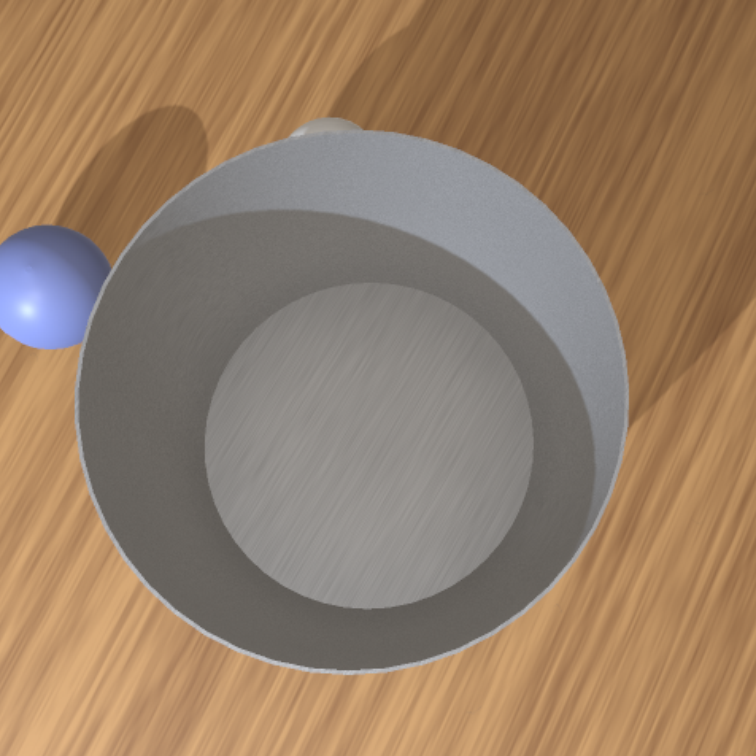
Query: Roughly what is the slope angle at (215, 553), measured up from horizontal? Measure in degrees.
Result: 77°.
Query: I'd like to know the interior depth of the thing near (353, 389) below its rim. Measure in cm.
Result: 11.6 centimeters.
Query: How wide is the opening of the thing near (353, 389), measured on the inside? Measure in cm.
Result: 16.8 centimeters.
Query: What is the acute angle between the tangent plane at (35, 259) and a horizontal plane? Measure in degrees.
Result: 11°.
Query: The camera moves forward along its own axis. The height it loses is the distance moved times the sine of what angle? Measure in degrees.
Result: 79°.
